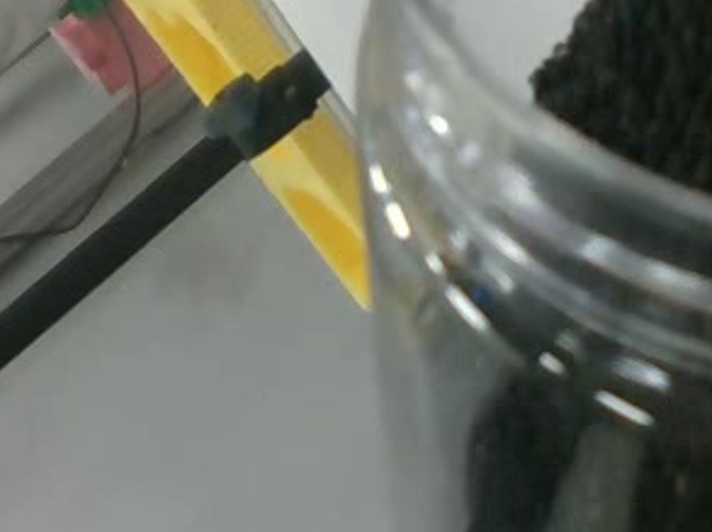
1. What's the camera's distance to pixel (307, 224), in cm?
I'd estimate 101.3 centimetres.
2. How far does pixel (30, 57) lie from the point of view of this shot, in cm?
It's about 250.4 centimetres away.
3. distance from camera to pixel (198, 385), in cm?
Pixel (198, 385) sits about 144.1 centimetres away.
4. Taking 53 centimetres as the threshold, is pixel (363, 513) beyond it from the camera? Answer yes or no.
Yes.
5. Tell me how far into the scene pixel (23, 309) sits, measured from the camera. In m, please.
0.695 metres from the camera.
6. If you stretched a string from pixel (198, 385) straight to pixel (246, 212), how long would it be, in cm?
That's roughly 27.2 centimetres.
